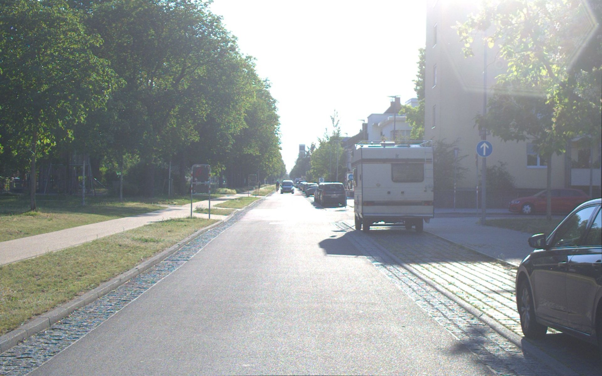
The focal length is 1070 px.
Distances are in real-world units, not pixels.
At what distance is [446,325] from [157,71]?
167 feet

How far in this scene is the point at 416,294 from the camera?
15.6 metres

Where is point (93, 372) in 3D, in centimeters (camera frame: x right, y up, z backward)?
(-167, -152, -873)

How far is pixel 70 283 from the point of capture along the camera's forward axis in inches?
630

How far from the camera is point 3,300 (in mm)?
13240

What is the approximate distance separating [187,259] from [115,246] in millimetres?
2412

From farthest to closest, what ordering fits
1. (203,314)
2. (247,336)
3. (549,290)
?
(203,314)
(247,336)
(549,290)

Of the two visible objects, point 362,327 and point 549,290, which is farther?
point 362,327

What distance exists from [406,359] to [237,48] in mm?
56248

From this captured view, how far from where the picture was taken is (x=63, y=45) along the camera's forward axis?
117ft

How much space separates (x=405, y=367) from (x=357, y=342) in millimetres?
1368

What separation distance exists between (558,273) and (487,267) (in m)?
10.7

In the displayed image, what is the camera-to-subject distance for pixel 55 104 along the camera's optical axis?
34.4 metres

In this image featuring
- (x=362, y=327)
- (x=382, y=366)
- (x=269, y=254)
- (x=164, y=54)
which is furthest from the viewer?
(x=164, y=54)

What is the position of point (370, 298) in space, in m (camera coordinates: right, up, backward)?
(0.99, -1.56, -14.74)

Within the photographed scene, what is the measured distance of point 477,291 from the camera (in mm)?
15836

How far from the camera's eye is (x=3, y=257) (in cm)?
1920

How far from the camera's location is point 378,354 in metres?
9.68

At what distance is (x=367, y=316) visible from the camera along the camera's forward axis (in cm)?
1265

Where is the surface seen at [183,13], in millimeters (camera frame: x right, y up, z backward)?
(-6918, 10126, -64237)

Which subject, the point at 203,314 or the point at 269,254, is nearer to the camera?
the point at 203,314

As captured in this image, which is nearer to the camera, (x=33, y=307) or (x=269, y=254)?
(x=33, y=307)

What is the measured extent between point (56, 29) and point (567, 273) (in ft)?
91.9
